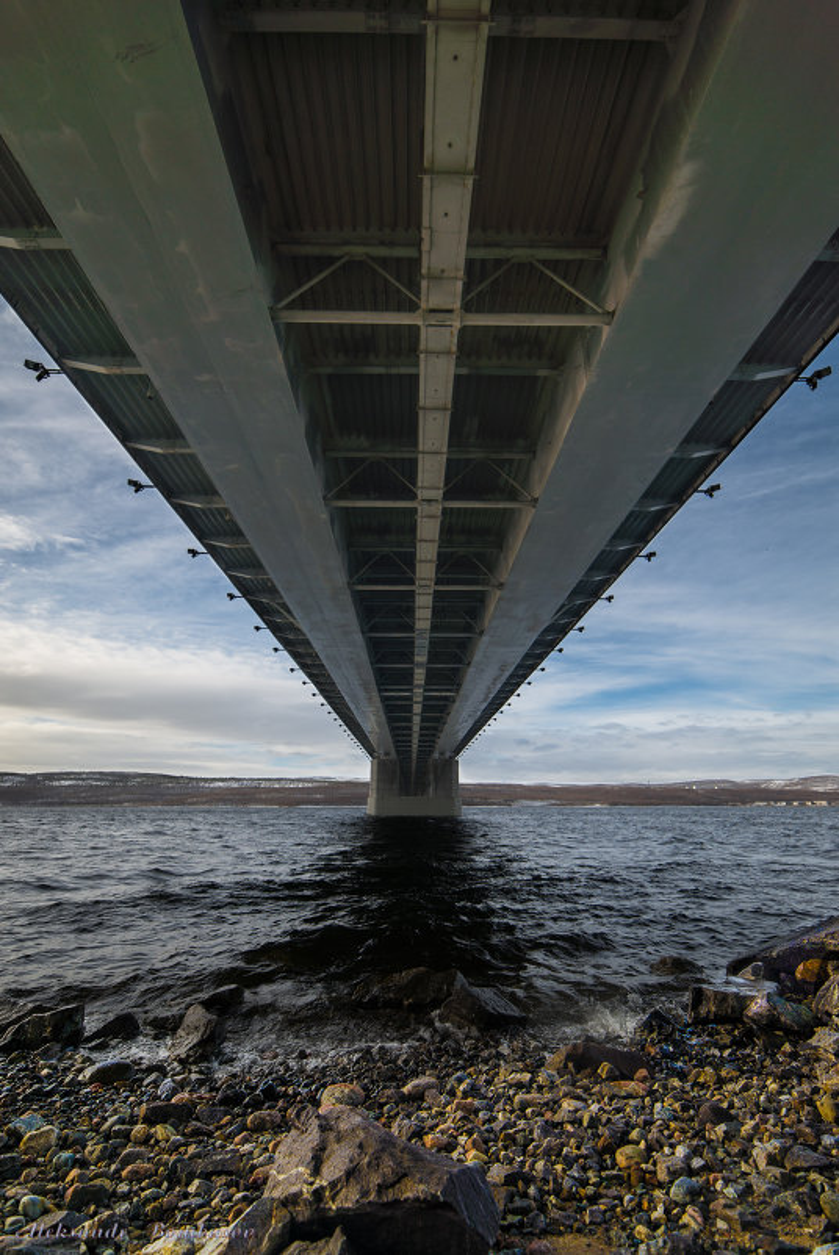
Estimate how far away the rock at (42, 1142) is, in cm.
423.0
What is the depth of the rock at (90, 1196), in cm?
349.4
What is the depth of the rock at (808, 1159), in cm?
370.1
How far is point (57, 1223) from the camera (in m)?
3.189
